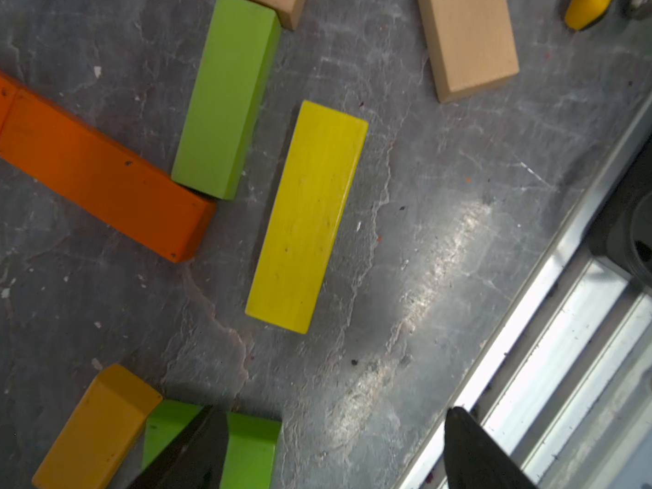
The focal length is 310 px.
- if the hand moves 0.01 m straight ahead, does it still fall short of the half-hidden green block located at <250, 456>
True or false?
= True
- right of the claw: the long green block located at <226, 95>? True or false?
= False
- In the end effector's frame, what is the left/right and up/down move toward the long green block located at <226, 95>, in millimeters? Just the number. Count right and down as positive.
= [-44, -84]
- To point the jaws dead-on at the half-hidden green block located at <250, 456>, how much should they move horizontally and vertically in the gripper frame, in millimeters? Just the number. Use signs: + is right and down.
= [-37, 52]
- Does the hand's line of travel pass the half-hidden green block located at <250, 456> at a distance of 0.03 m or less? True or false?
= False
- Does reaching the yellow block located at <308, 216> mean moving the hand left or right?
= left
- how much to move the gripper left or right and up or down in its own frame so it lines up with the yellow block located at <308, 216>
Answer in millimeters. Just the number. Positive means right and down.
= [-10, -42]
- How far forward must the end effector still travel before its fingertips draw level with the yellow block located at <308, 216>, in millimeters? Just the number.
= 59
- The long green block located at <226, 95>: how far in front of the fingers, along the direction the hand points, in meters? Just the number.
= 0.078
